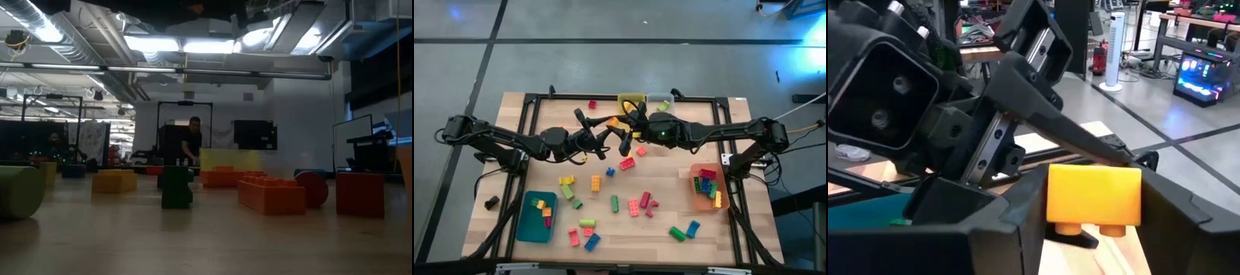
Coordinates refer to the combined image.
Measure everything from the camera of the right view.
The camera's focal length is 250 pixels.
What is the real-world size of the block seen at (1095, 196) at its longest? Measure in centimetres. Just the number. 3.4
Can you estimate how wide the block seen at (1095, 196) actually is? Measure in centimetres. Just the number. 2.0
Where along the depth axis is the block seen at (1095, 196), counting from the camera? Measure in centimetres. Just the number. 8.7
